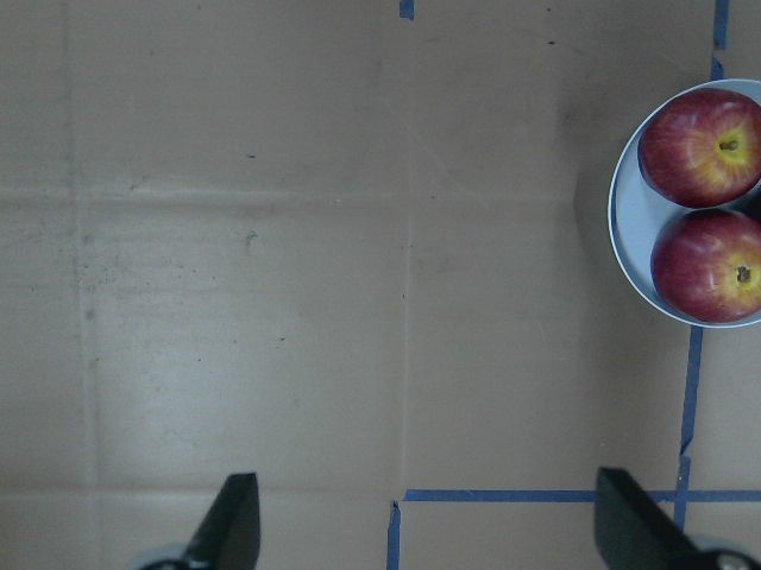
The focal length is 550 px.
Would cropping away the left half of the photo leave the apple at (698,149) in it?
yes
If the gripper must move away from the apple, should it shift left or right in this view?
left
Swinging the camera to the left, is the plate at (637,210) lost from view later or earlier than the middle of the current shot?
earlier
